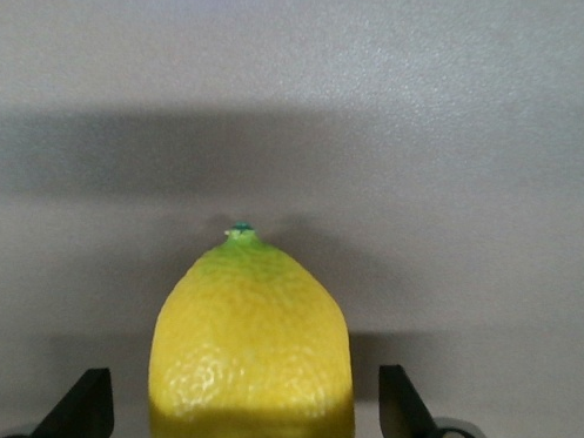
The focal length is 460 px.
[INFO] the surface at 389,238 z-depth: 16.0 centimeters
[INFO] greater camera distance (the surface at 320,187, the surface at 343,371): The surface at 320,187
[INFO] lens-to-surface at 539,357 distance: 17.1 centimeters
